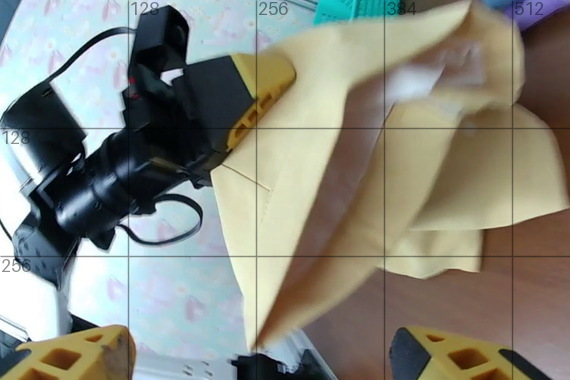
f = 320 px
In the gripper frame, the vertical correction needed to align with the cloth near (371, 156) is 1.0 inches up.
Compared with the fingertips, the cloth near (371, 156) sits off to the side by 1.8 inches right.
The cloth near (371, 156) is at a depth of 6.0 inches.
